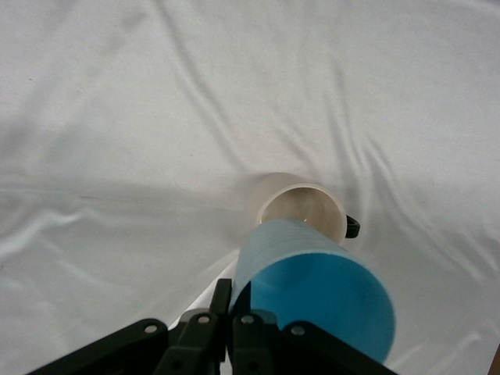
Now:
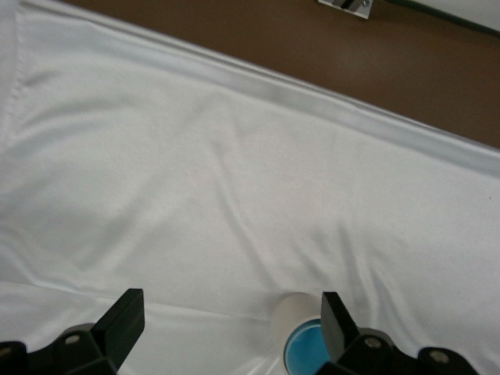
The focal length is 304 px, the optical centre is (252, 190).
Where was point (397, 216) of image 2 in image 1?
[394, 74]
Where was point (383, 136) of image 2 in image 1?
out of view
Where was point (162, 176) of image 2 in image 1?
[82, 29]
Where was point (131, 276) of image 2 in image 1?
[64, 166]
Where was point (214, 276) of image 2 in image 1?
[170, 160]
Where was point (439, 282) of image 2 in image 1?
[442, 155]
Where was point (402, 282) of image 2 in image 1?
[400, 157]
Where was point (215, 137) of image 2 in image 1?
out of view
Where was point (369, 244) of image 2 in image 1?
[360, 112]
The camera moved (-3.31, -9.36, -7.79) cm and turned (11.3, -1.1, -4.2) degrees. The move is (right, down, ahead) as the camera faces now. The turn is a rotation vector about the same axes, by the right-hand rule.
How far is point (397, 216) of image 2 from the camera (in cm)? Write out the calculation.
In image 1: (394, 74)
Lens distortion: small
Without the rotation = (394, 74) rotated by (-11.3, 1.1, 4.2) degrees = (400, 148)
Shift in y = 148 − 216 = -68 px
Pixels from centre = 148 − 190 = -42 px
Depth = (focal length × move down − pixels from centre × move ahead) / shift = (304 × (-9.36) − (-42) × (-7.79)) / (-68) = (-2845.44 − 327.18) / (-68) = -3172.62 / (-68) = 46.7 cm
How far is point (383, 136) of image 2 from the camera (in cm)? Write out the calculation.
In image 1: out of view, so can't triangulate
Estimated depth ≈ 45.2 cm
